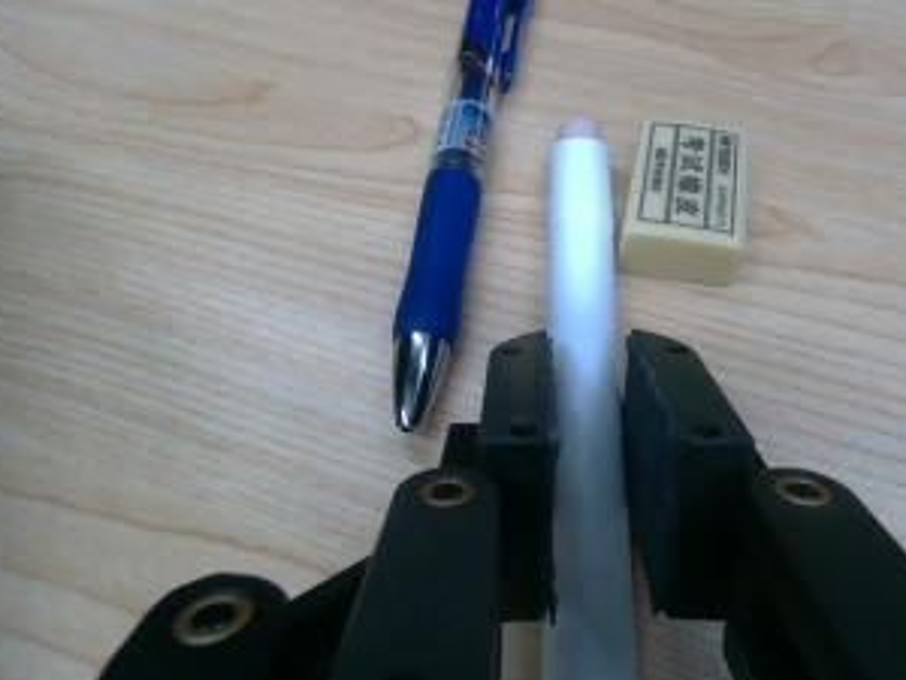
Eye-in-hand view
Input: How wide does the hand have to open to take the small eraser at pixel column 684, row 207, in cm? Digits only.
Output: 2
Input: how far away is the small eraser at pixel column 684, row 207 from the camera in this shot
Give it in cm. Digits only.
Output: 12
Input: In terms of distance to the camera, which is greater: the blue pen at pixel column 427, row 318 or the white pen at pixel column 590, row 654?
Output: blue pen
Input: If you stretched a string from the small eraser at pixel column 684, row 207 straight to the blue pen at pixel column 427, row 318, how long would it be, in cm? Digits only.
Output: 5
